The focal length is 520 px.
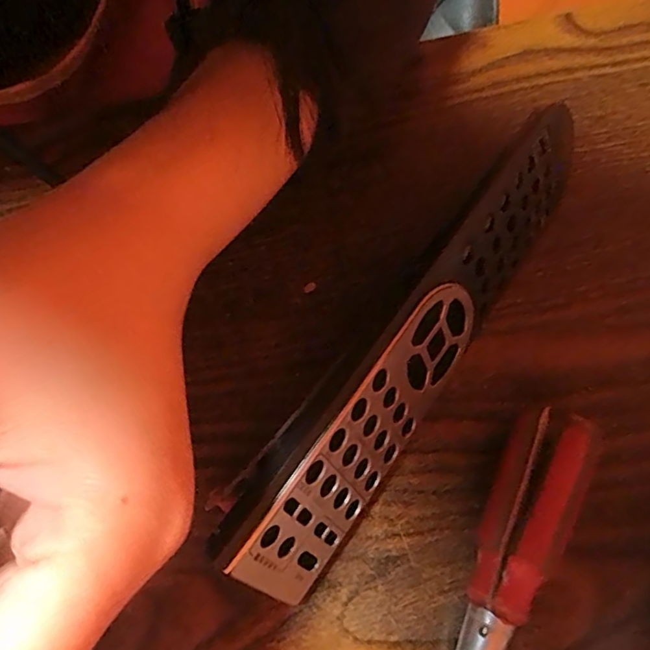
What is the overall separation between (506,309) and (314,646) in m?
0.132

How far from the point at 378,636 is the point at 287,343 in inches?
3.96

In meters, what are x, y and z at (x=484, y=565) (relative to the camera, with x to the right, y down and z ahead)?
(0.048, 0.072, 0.154)

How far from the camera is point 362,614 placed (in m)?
0.163

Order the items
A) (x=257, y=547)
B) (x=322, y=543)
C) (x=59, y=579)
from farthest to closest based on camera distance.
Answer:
(x=322, y=543), (x=257, y=547), (x=59, y=579)

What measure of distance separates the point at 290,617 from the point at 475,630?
0.183 ft

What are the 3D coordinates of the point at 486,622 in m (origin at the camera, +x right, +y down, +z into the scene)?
(0.046, 0.085, 0.148)

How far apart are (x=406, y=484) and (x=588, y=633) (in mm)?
71

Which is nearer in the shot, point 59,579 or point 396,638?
point 59,579

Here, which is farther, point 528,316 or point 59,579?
point 528,316

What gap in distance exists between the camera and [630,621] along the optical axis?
0.538 ft

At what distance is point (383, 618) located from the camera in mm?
162

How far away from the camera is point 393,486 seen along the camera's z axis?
0.579ft

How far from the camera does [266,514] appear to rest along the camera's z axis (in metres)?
0.132

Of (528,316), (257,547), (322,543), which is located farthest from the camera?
(528,316)

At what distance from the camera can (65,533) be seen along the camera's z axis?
0.281 ft

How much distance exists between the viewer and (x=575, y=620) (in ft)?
0.535

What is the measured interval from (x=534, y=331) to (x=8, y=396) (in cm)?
17.2

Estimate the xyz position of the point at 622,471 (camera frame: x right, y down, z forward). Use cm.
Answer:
(10.2, 5.0, 17.7)

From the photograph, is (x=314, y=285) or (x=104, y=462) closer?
(x=104, y=462)

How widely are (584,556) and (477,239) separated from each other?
109mm

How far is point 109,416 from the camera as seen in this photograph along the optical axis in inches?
3.71

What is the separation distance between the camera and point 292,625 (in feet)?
0.529
